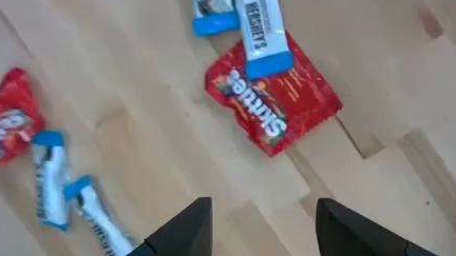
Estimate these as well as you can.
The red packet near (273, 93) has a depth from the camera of 9.6in.
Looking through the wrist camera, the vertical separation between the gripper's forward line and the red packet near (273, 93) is 0.5in up.
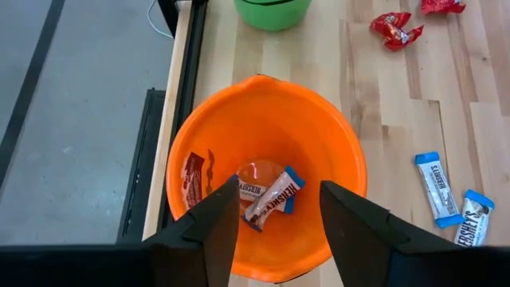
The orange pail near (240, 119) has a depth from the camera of 10.8in.
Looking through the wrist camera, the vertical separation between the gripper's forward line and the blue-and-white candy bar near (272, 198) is 4.1in down.
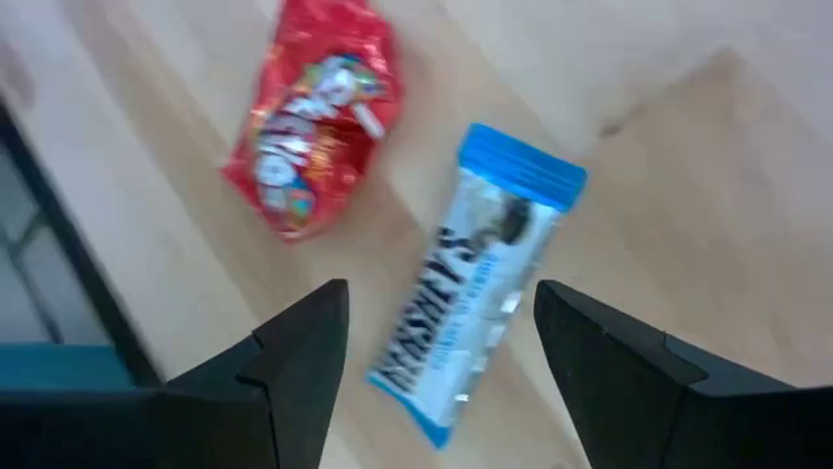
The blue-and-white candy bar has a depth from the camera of 4.6in.
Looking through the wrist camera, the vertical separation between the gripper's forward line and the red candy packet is 1.5in up.
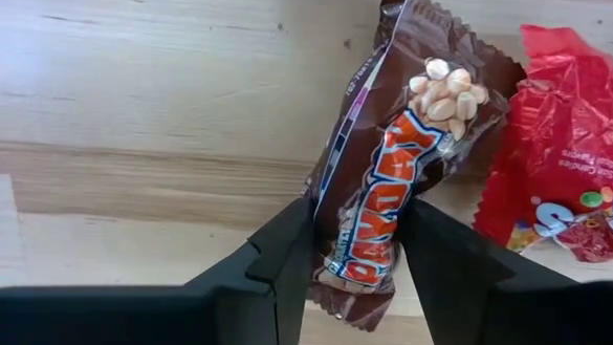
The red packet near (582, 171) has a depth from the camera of 3.2in.
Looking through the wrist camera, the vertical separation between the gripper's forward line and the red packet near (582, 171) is 0.9in up.
